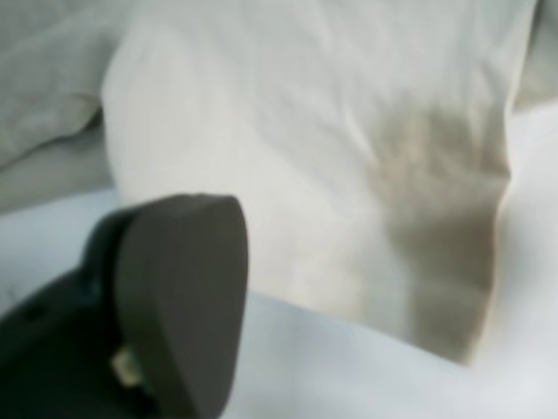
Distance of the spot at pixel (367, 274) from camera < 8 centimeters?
nope

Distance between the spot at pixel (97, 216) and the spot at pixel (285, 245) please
15 centimeters

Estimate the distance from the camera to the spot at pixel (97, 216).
31 centimeters

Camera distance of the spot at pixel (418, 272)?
15 centimeters

